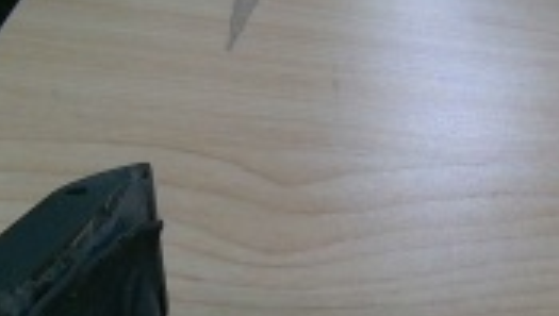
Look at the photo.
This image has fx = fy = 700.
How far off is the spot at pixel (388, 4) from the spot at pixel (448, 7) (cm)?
about 3 cm
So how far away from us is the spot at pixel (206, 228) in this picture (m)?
about 0.17 m
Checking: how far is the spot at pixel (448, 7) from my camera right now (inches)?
about 11 in
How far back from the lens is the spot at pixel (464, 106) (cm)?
about 22 cm
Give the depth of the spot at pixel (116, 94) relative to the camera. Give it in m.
about 0.22 m
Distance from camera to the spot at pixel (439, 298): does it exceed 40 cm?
no
